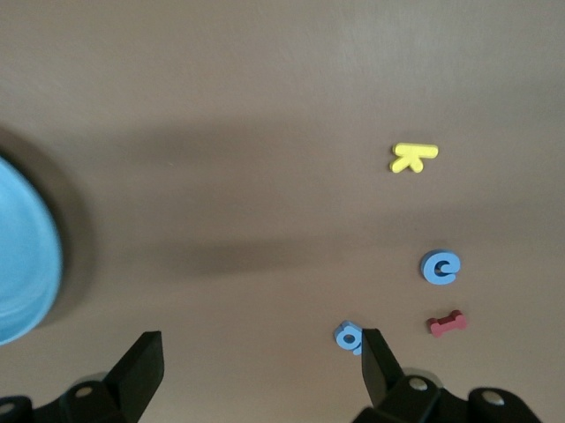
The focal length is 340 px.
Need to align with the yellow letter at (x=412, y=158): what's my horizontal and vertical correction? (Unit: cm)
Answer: right: 11.1 centimeters; up: 9.0 centimeters
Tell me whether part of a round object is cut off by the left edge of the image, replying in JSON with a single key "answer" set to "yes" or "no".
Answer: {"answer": "yes"}
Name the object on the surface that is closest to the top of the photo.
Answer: a yellow letter K
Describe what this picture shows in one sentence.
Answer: A black gripper is over a plain greyish-beige surface with a few small yellow, blue and red letter-like pieces on the right and part of a round blue object at the left edge.
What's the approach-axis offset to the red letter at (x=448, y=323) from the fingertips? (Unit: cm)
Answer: 14.2 centimeters
